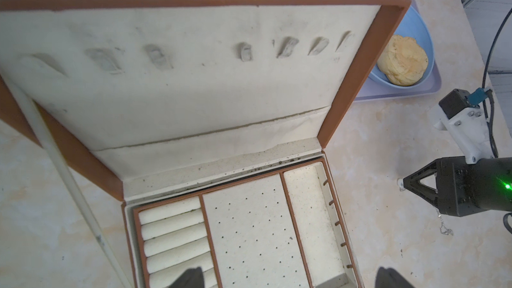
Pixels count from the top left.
how far forward must the claw go to be level with the lilac tray seen at <377, 92>
(1) 3.4 inches (2) 6.7 inches (3) 13.2 inches

3

Which way is the lilac tray seen at <377, 92> from the gripper, left or right?
(1) right (2) left

1

